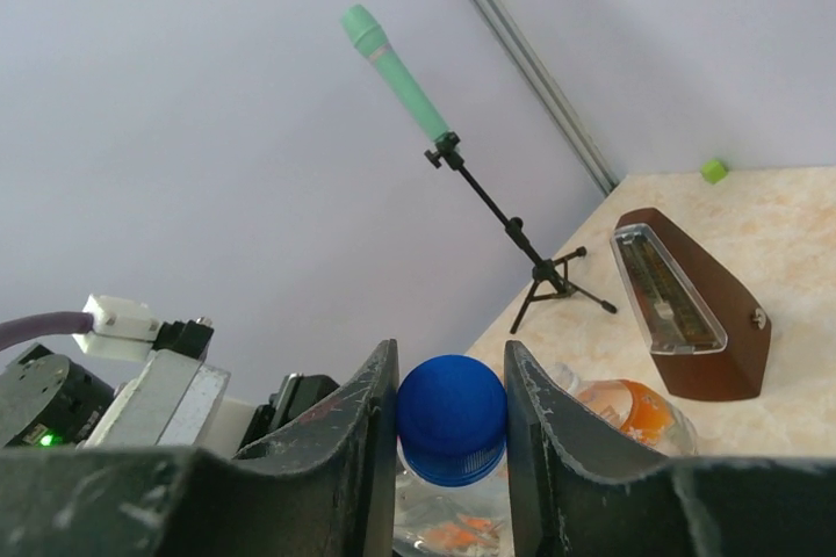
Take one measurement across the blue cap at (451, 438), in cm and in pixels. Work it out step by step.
Actual span: about 3.0 cm
Edge pixels: (451, 355), (451, 486)
Span in the image = 486 - 355 = 131 px
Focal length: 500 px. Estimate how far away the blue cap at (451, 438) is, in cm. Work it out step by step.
Depth = focal length * actual span / span in the image = 500 * 3.0 / 131 = 11.5 cm
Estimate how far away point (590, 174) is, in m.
0.991
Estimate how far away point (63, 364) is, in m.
0.199
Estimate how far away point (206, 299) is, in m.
0.747
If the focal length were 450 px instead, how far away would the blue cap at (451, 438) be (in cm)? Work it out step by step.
Depth = focal length * actual span / span in the image = 450 * 3.0 / 131 = 10.3 cm
